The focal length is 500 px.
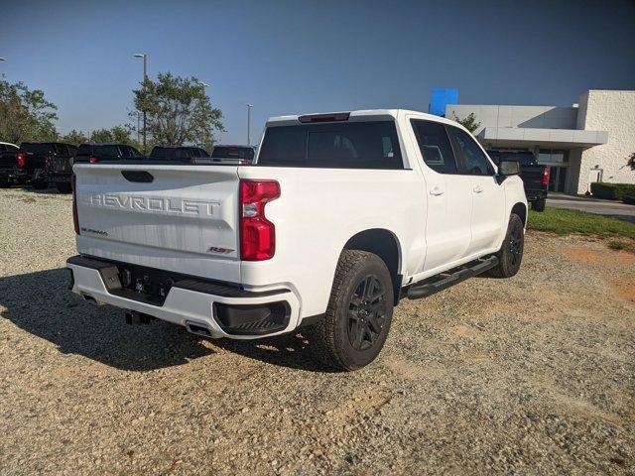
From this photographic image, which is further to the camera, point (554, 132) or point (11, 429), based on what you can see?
point (554, 132)

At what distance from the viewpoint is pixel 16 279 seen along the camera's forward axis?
619 centimetres

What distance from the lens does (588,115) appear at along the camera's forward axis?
38.3 m

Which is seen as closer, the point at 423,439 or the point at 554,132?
the point at 423,439

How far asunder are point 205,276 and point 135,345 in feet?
5.30

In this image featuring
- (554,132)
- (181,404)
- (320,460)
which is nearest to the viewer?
(320,460)

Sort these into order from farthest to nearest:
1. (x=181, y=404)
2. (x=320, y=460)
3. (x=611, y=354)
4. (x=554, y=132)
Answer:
(x=554, y=132)
(x=611, y=354)
(x=181, y=404)
(x=320, y=460)

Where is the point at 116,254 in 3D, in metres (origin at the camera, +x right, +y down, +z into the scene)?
(-1.41, 0.12, 3.54)

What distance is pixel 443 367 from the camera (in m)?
3.86

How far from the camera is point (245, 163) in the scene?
3.27 metres

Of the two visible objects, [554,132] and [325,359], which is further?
[554,132]

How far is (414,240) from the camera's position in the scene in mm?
4137

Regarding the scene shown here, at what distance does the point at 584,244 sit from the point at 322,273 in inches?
348

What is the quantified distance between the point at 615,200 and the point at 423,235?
108 feet

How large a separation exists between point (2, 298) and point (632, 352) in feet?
20.3

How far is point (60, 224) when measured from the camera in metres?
11.0

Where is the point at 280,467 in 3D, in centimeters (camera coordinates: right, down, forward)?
(-19, 119, 260)

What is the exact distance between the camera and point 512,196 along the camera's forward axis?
251 inches

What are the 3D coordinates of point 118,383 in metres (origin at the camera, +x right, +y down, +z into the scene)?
(-1.40, 1.02, 3.54)

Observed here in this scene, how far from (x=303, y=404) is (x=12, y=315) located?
3.33 metres

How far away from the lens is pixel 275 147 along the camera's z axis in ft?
16.8

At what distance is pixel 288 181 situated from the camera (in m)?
2.92

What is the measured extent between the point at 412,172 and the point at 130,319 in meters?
2.44
